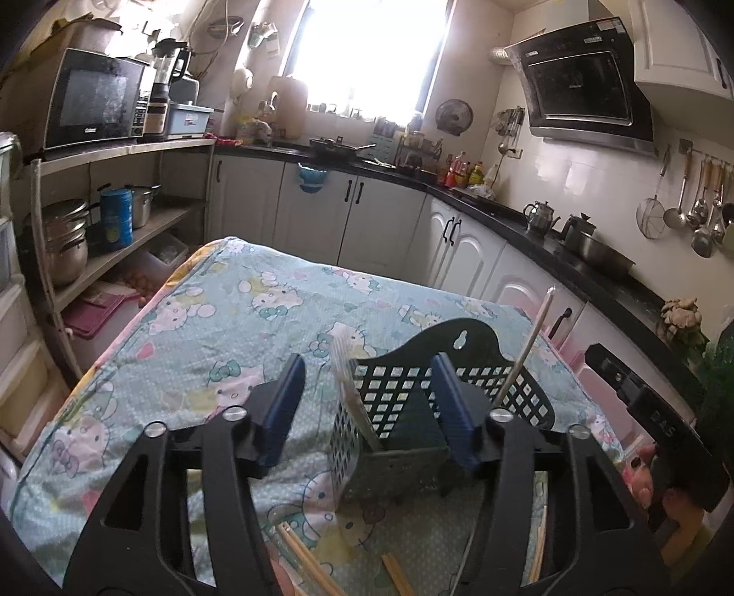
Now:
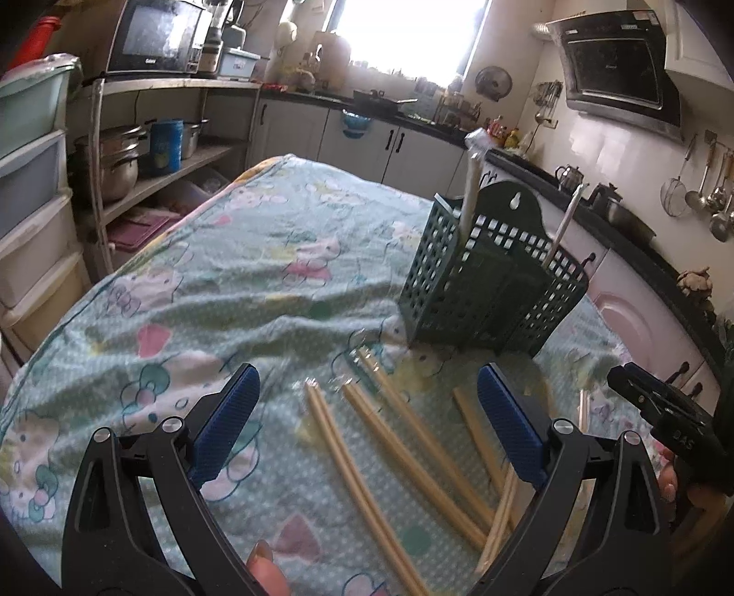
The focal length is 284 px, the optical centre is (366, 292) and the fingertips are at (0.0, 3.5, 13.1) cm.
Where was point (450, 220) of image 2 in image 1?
[354, 422]
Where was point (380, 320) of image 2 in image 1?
[304, 484]
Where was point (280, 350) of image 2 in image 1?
[202, 529]
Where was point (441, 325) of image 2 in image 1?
[371, 487]
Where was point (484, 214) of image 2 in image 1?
[418, 365]
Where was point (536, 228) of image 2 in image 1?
[490, 359]
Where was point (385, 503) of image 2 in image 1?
out of view
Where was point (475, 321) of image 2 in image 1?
[416, 474]
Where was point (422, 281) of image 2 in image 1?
[340, 459]
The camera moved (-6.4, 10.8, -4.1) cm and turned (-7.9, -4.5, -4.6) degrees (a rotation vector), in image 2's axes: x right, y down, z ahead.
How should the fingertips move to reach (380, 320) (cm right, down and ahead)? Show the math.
Match in image 1: (304, 484)
Lens distortion: too large to triangulate
Depth ≈ 26.8 cm
Right of the camera = (x − centre x) × depth ÷ focal length = (380 − 366) × 26.8 ÷ 284 = 1.3 cm
Down from the camera = (y − centre y) × depth ÷ focal length = (320 − 292) × 26.8 ÷ 284 = 2.6 cm
Offset = (right, down, depth) − fingertips = (1.3, 2.6, 26.8) − (0.0, 3.5, 13.1) = (1.3, -0.9, 13.7) cm
Between the fingers? no
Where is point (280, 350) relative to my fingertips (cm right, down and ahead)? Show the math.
Match in image 1: (202, 529)
Lens distortion: too large to triangulate
Depth ≈ 20.5 cm
Right of the camera ≈ -6.5 cm
Down from the camera ≈ 4.4 cm
Offset = (right, down, depth) − fingertips = (-6.5, 4.4, 20.5) − (0.0, 3.5, 13.1) = (-6.5, 0.9, 7.4) cm
Between the fingers? no
